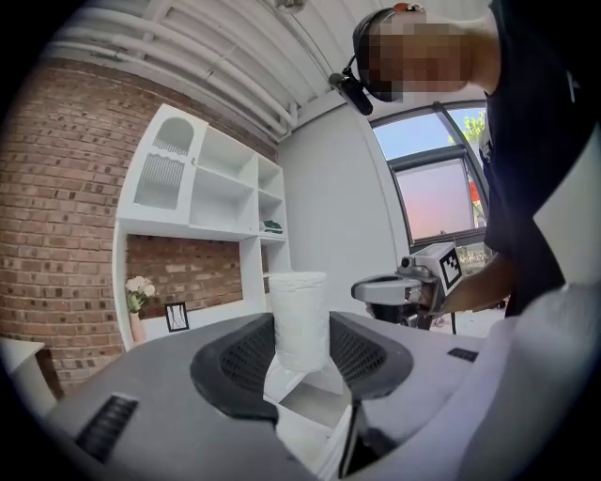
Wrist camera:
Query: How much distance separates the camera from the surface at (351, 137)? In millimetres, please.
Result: 1220 millimetres
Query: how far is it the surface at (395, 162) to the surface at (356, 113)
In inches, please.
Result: 27.9 inches
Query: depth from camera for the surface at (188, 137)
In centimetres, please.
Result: 53.8 centimetres
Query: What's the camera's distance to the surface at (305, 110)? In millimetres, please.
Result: 1416 millimetres
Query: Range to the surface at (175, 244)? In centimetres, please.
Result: 70.1 centimetres
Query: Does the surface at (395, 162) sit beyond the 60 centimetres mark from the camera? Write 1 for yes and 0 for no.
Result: 1
